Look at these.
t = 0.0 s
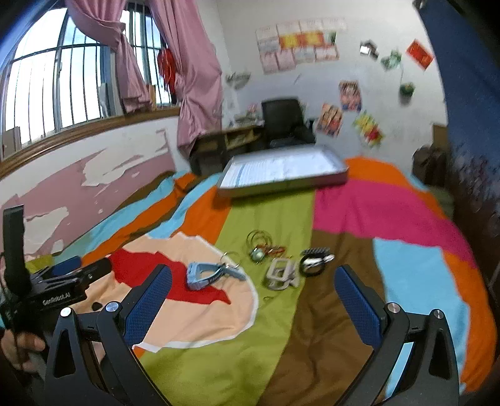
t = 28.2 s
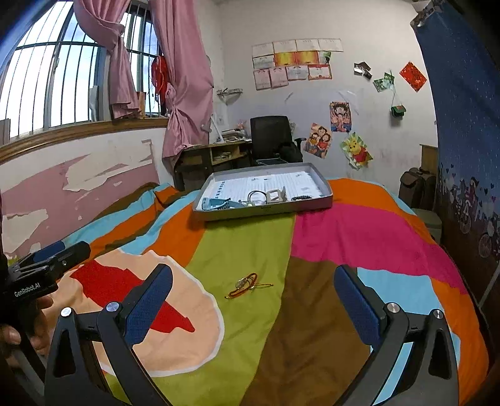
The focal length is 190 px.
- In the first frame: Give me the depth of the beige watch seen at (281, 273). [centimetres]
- 31.7 cm
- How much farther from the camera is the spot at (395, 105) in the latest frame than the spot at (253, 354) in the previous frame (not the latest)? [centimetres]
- 131.7 cm
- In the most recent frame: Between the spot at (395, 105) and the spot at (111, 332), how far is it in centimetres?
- 260.9 cm
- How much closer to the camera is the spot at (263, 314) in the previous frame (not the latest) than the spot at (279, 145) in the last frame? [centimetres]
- 155.6 cm
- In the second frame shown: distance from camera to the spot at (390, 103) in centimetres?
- 153.1 cm
